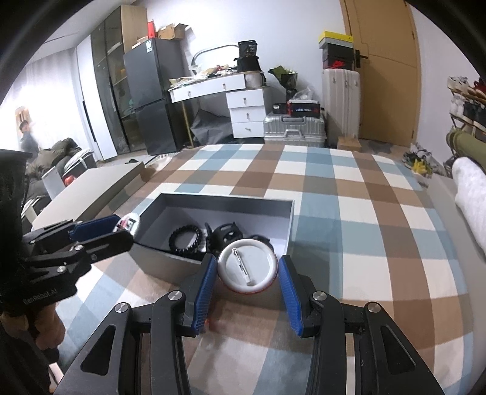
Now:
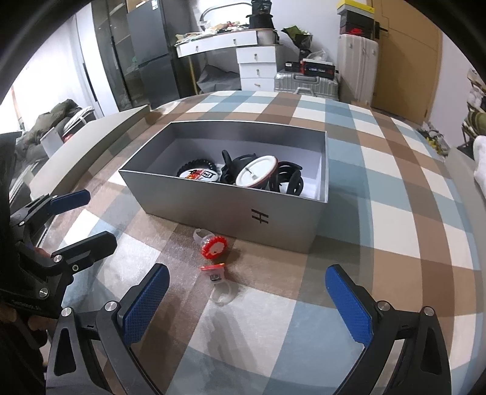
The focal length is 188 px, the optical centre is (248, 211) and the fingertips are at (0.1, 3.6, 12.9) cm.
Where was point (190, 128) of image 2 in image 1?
[178, 199]
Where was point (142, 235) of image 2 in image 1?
[142, 292]
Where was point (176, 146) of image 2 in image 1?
[168, 213]
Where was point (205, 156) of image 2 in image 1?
[192, 222]
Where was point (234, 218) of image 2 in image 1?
[218, 283]
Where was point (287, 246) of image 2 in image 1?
[261, 305]
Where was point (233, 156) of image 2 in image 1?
[215, 226]
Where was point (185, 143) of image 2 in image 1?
[175, 211]
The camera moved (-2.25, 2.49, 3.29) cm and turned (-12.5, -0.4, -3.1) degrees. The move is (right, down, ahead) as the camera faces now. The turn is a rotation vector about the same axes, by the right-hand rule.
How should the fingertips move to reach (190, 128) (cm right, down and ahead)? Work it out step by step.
Same point in image 1: (178, 199)
Lens distortion: too large to triangulate
Depth ≈ 19.9 cm
Right of the camera ≈ -6.9 cm
Down from the camera ≈ -9.8 cm
Offset = (right, down, depth) - fingertips = (-6.9, -9.8, 19.9) - (0.1, 3.6, 12.9) = (-7.0, -13.4, 7.0) cm
Between the fingers? no
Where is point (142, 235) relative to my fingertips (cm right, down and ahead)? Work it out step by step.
Same point in image 1: (142, 292)
Lens distortion: too large to triangulate
Depth ≈ 17.4 cm
Right of the camera ≈ -11.2 cm
Down from the camera ≈ 2.6 cm
Offset = (right, down, depth) - fingertips = (-11.2, 2.6, 17.4) - (0.1, 3.6, 12.9) = (-11.3, -1.0, 4.5) cm
Between the fingers? no
